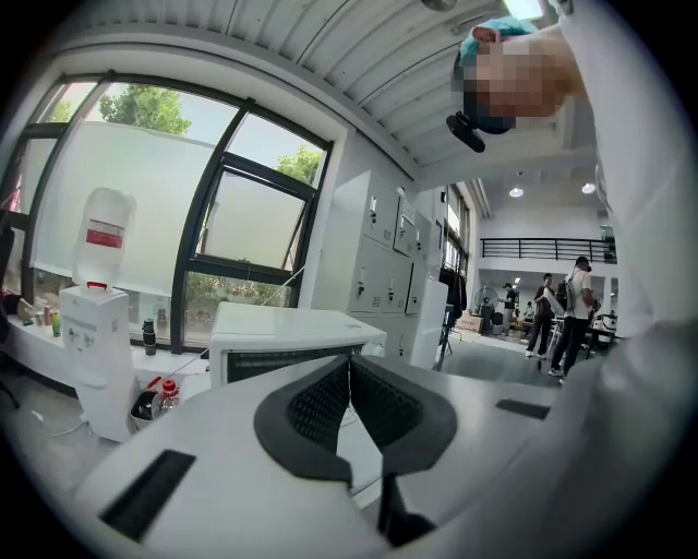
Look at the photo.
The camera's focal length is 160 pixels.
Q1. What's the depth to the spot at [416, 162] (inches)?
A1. 78.5

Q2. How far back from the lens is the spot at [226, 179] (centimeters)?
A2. 108.0

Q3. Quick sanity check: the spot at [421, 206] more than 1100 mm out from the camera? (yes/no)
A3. yes

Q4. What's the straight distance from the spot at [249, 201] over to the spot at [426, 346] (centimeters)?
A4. 218.9

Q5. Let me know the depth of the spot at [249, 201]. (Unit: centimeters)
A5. 124.5

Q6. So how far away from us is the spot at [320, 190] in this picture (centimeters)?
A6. 148.9

